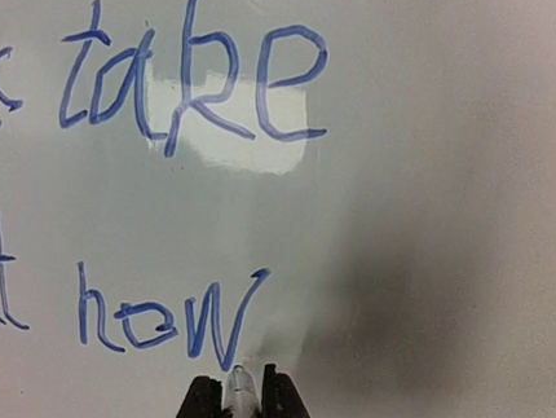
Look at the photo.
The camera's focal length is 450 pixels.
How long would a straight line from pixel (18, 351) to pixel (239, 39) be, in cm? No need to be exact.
16
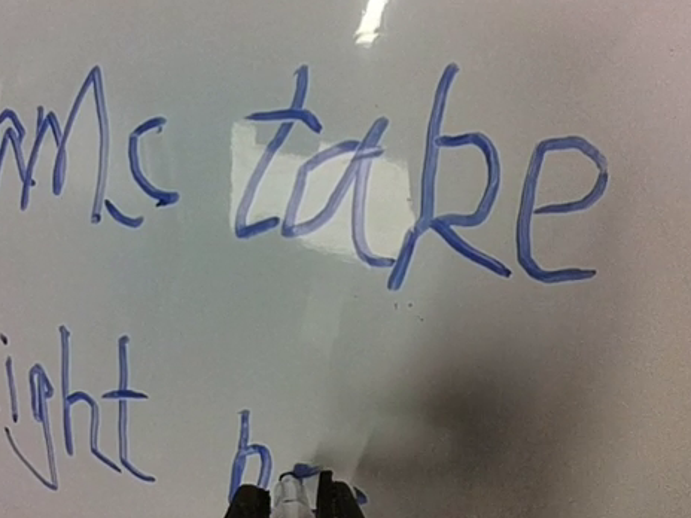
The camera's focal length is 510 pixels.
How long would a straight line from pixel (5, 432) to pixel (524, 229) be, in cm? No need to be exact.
19
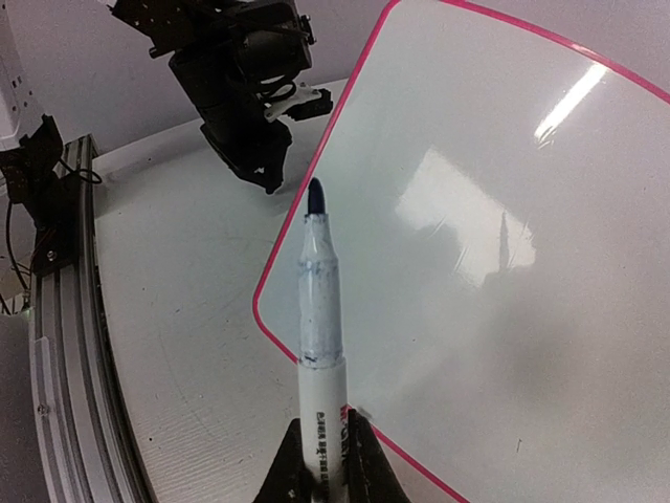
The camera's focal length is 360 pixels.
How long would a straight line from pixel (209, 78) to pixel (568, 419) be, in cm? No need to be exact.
37
